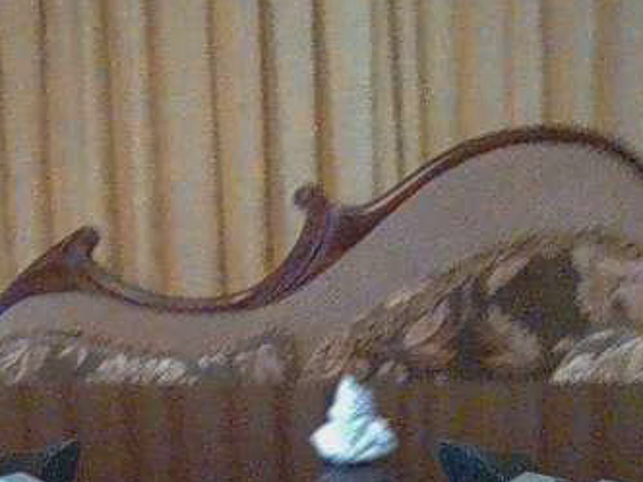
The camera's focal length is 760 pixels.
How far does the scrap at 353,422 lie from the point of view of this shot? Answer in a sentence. As far as I can tell, the scrap at 353,422 is 0.44 m from the camera.
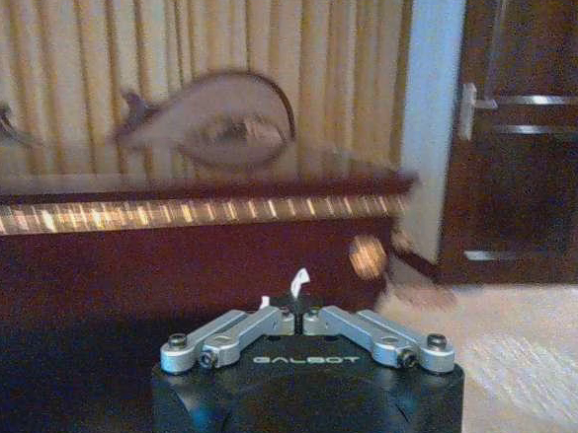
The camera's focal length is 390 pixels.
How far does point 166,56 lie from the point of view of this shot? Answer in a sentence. As far as I can tell, point 166,56 is 2.14 m from the camera.
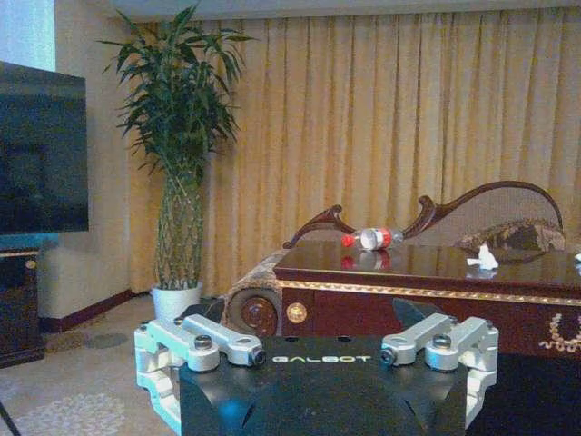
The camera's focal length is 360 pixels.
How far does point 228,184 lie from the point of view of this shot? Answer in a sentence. As far as I can tell, point 228,184 is 2.97 m from the camera.
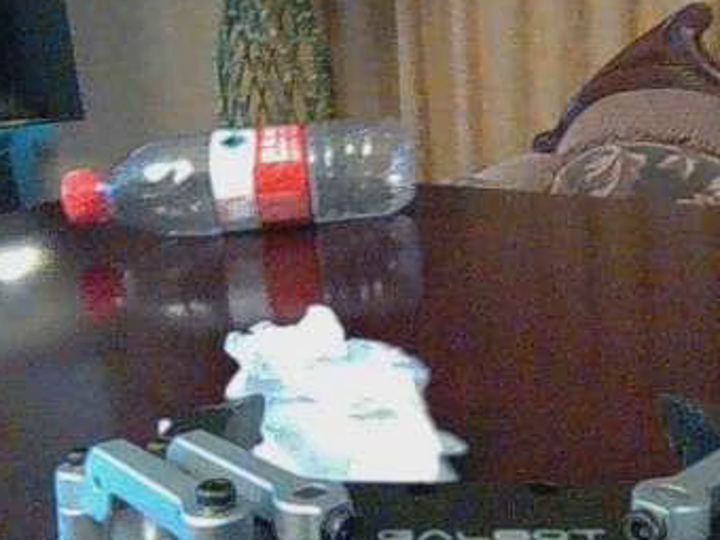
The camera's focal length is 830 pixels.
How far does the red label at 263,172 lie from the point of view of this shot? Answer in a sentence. As far as I can tell, the red label at 263,172 is 0.48 m from the camera.
